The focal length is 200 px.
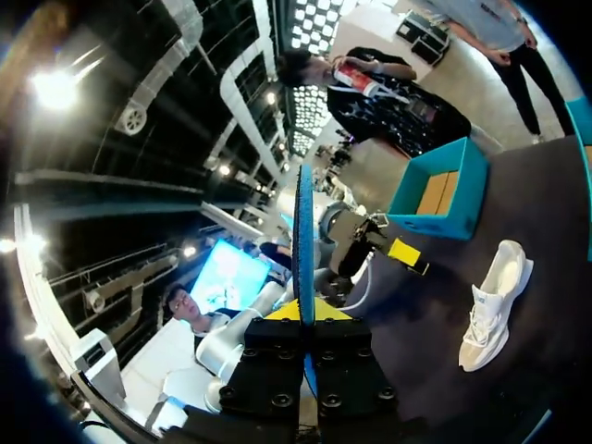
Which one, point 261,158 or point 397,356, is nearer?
point 397,356

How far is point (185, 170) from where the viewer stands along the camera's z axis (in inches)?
204.99

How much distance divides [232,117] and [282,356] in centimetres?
708.5

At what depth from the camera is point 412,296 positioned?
57.8 centimetres

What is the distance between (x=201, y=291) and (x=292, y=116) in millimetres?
7908

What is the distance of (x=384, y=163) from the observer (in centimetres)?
396.0

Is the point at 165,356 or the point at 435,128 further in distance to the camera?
the point at 165,356

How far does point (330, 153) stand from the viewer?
7.45 meters

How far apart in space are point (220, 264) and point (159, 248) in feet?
17.67

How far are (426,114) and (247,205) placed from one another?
8.10 meters

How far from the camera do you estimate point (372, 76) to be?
61.2 centimetres

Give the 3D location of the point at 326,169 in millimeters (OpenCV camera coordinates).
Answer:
(690, -2343, 7681)

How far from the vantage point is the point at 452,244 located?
50.3 centimetres

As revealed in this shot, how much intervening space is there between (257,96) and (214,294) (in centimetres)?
673.1

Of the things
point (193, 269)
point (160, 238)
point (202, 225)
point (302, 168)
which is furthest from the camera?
point (202, 225)

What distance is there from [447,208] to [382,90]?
1.807ft

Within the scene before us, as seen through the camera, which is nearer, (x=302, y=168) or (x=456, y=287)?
(x=302, y=168)

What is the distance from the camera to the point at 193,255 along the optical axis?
6.58m

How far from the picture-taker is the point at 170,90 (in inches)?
103.15

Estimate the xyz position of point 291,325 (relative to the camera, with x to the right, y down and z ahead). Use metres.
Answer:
(-0.008, 0.047, 0.085)

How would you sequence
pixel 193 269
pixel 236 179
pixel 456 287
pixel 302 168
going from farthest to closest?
pixel 236 179 > pixel 193 269 > pixel 456 287 > pixel 302 168

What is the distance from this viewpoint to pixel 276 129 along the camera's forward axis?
7.67 metres

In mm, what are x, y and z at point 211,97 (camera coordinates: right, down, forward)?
(-2720, -3610, 4031)
